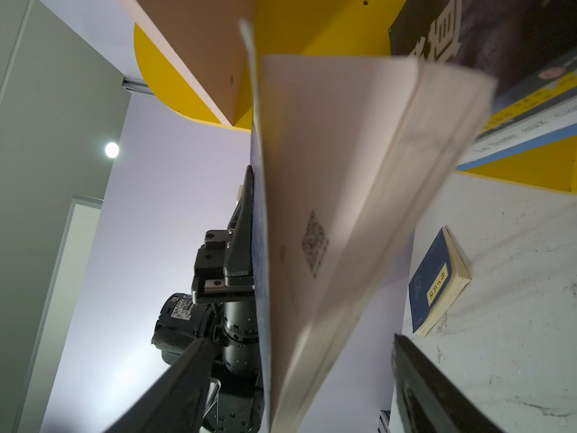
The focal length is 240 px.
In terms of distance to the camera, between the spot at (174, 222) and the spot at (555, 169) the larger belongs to the spot at (174, 222).
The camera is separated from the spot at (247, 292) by 8in.
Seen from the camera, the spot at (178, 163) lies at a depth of 30in.
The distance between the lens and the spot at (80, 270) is 38in.
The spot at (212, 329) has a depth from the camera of 10in.
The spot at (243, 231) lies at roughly 8in from the camera.
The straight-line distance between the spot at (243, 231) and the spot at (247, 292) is 2in.
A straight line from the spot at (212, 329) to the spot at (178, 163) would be 24in long.
